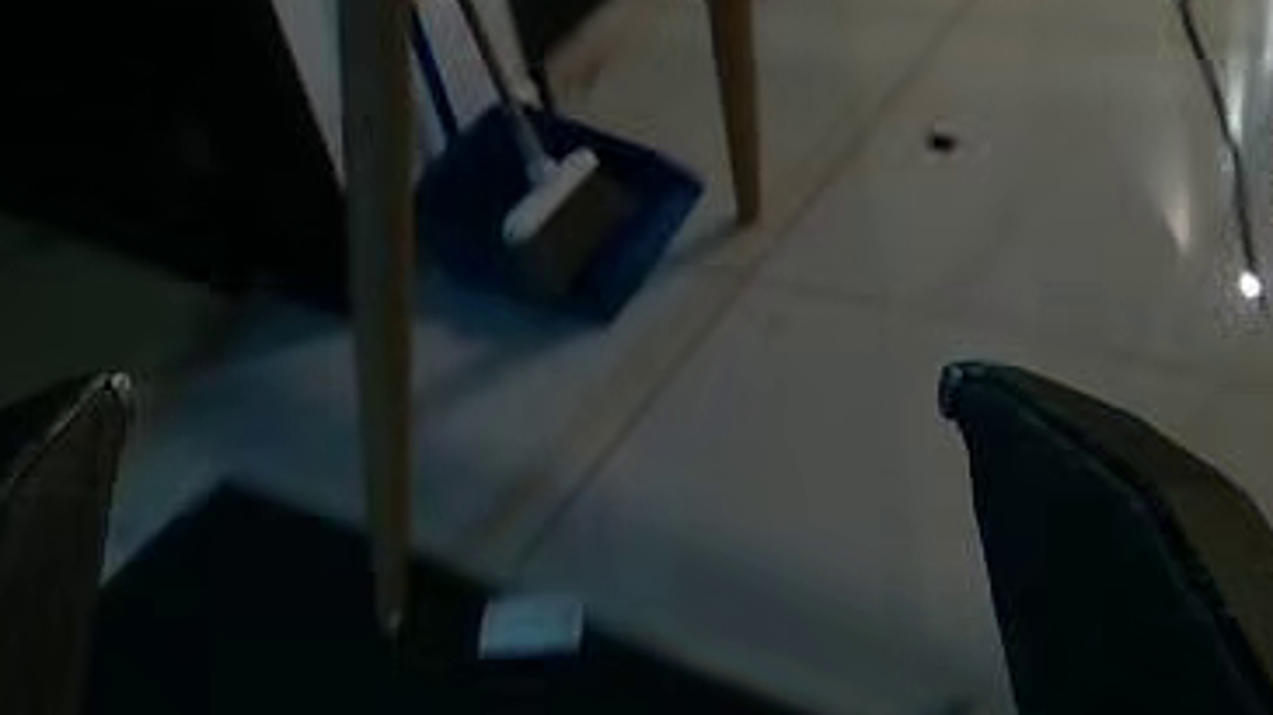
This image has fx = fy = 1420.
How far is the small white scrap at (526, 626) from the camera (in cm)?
117.7
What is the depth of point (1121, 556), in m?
0.09
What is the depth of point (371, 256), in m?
1.01
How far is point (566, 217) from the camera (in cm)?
149.3
